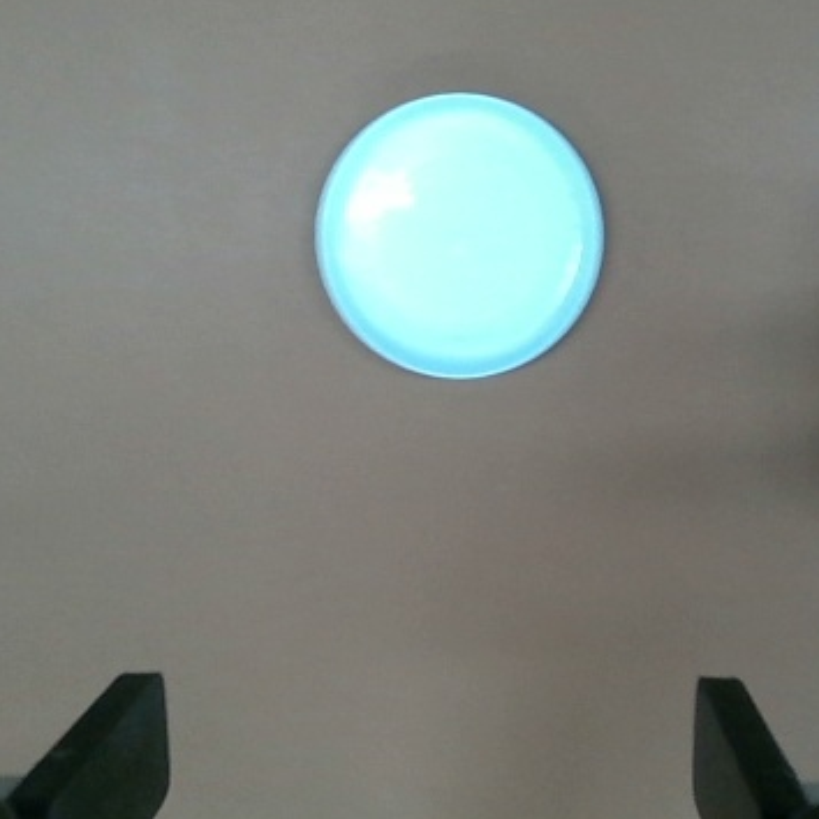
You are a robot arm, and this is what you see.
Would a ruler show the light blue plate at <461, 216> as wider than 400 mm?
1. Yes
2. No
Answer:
2
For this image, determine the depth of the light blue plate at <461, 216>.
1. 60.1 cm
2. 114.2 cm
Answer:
1
